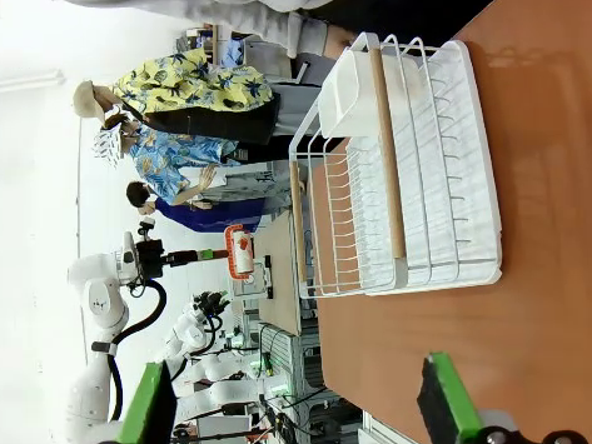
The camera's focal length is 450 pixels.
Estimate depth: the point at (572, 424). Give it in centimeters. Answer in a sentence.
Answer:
The distance from the camera to the point at (572, 424) is 36.9 cm.
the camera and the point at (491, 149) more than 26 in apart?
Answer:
no
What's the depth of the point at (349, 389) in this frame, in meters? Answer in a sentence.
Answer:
The depth of the point at (349, 389) is 1.010 m.
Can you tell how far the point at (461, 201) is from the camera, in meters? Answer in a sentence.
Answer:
The z-distance from the camera to the point at (461, 201) is 0.573 m.
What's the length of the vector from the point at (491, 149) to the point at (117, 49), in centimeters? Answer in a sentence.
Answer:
The estimated distance from the point at (117, 49) to the point at (491, 149) is 350.1 cm.
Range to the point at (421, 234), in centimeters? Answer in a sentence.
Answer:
Measured from the camera, the point at (421, 234) is 68.2 cm away.
